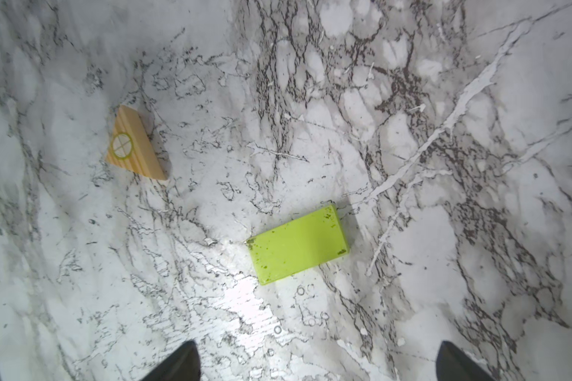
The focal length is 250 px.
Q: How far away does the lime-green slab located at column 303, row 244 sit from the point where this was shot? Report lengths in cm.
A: The lime-green slab located at column 303, row 244 sits about 15.4 cm away.
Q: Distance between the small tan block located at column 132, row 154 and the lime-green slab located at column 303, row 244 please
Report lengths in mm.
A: 135 mm
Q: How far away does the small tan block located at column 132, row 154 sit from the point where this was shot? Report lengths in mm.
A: 175 mm from the camera.
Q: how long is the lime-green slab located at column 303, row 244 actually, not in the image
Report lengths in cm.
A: Maybe 6.0 cm.
